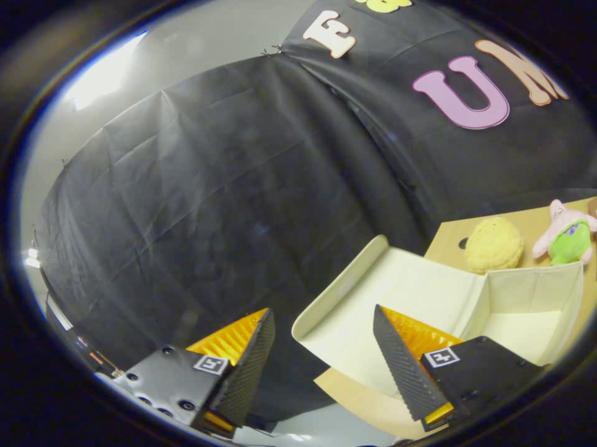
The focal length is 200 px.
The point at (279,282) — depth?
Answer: 62.1 centimetres, roughly.
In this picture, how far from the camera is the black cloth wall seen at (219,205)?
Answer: The depth is 61.7 centimetres.
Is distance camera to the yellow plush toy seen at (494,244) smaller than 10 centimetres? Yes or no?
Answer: no
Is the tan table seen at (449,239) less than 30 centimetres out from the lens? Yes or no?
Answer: no
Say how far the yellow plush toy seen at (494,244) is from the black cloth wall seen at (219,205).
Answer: Somewhere around 76.3 centimetres.
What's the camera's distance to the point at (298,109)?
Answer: The point at (298,109) sits about 70.2 centimetres away.
